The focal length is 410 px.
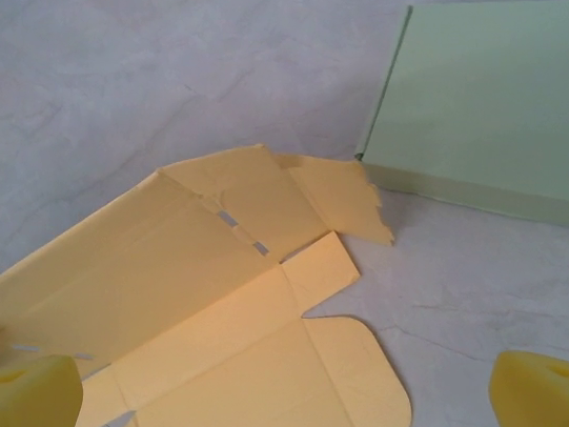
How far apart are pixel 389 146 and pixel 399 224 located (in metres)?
0.054

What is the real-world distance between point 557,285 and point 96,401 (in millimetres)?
311

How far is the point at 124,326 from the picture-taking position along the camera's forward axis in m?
0.261

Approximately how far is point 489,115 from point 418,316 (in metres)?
0.117

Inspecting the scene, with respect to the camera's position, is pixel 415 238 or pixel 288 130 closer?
pixel 415 238

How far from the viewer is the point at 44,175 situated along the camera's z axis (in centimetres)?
45.0

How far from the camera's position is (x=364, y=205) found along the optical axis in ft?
0.754

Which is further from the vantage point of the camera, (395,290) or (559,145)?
(395,290)

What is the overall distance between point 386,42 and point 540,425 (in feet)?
0.902

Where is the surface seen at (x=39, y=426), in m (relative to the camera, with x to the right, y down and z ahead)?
(-0.048, 0.041, 0.078)

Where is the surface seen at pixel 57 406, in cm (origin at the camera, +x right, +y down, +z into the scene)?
(-4.7, 4.0, 8.4)

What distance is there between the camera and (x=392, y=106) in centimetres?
23.7

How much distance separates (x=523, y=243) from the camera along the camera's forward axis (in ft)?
0.744

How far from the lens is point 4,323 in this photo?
0.202 m

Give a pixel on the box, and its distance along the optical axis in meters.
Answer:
(230, 377), 0.280 meters

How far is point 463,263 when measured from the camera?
9.35 inches

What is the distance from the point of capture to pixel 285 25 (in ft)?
1.131

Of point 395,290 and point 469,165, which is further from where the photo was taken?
point 395,290
